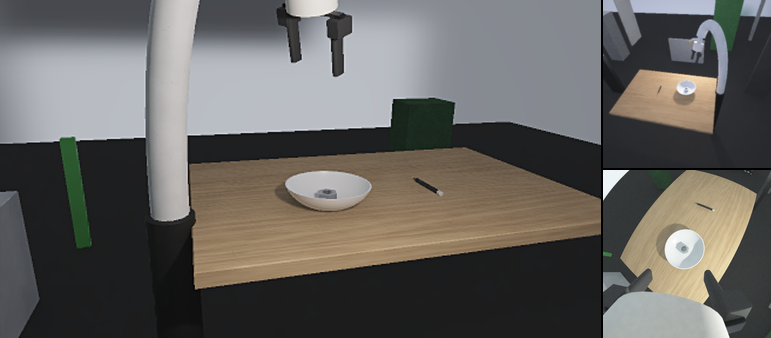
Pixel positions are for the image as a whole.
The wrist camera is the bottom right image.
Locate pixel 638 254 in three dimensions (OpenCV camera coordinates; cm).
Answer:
(-28.7, 0.5, 48.9)

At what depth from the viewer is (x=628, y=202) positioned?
5.646 ft

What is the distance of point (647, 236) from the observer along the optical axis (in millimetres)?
495

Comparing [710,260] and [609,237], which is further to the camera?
[609,237]

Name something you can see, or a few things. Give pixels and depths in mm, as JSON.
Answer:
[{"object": "bowl", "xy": [693, 251], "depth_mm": 431}, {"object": "nut", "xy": [682, 247], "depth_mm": 431}, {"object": "pen", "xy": [705, 207], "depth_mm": 448}]

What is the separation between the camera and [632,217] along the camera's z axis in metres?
1.588

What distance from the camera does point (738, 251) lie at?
3.776 feet

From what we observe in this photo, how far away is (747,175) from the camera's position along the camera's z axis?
129.0 cm

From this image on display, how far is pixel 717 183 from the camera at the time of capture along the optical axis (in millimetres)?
471

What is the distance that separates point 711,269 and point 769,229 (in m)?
1.549

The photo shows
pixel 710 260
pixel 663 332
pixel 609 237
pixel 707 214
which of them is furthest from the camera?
pixel 609 237

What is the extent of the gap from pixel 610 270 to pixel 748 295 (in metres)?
2.673

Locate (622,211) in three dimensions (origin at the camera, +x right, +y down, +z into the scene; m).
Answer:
(-1.581, -1.045, 1.708)

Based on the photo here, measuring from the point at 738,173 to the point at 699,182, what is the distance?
1997 mm

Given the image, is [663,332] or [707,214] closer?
[663,332]

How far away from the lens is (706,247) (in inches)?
16.82

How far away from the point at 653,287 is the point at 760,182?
2.841 meters

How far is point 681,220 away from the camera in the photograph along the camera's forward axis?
18.52 inches
